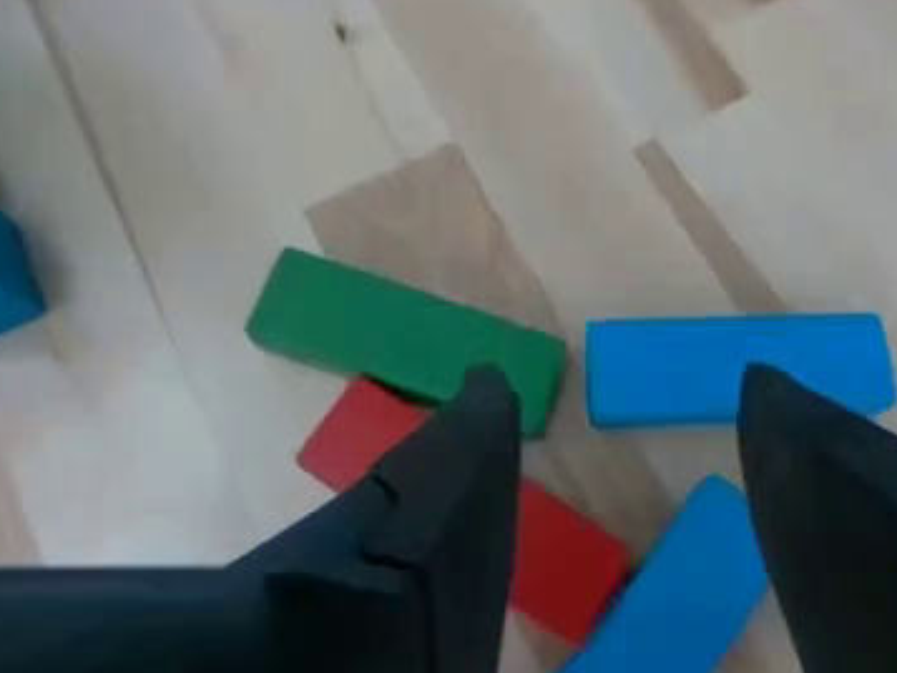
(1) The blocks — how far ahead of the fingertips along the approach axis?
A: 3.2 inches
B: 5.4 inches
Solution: A: 3.2 inches
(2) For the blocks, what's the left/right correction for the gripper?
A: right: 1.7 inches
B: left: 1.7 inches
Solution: B: left: 1.7 inches
